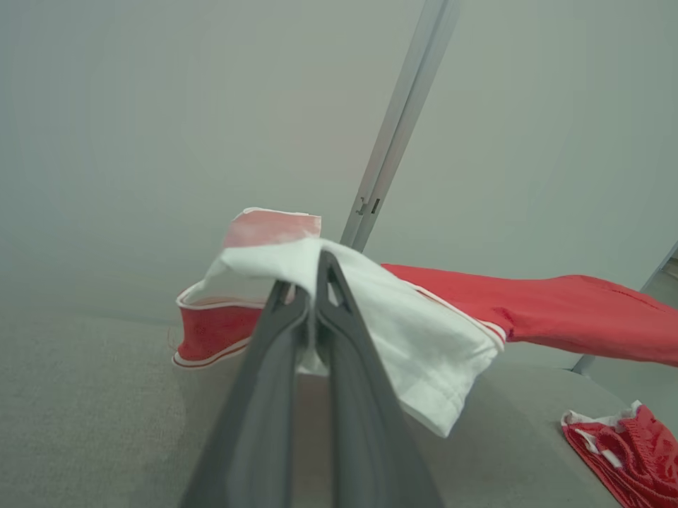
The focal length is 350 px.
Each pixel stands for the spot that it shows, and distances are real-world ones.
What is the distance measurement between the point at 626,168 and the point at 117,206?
1.087 metres

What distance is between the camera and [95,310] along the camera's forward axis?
62.6 cm

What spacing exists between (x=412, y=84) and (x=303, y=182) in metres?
0.253

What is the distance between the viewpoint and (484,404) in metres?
0.458

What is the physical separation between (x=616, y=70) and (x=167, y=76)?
33.04 inches

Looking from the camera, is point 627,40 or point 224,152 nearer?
point 224,152

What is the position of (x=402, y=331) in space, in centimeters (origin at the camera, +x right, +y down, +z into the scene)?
(2.4, 3.0, 13.7)

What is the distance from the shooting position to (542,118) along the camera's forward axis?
2.329 ft

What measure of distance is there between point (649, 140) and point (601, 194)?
14.9 centimetres

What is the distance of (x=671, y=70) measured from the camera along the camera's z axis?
74.2 centimetres

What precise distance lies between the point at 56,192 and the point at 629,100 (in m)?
1.117

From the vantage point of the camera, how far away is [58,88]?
1.460 feet

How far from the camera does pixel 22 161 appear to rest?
0.474 meters

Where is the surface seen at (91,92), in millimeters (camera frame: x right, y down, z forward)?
(-366, -241, 460)

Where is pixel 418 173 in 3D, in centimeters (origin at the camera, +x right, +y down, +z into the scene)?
(15.5, -16.0, 69.5)

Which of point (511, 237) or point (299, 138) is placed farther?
point (511, 237)

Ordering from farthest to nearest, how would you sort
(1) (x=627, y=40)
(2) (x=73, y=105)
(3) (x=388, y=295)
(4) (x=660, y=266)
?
(4) (x=660, y=266) → (1) (x=627, y=40) → (2) (x=73, y=105) → (3) (x=388, y=295)

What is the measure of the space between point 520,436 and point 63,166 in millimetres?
744

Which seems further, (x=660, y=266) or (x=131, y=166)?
(x=660, y=266)

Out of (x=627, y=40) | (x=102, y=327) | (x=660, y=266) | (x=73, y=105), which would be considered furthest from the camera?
(x=660, y=266)

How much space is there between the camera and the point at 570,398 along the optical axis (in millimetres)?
551

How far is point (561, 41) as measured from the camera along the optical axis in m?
0.643

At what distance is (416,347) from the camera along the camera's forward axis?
140mm
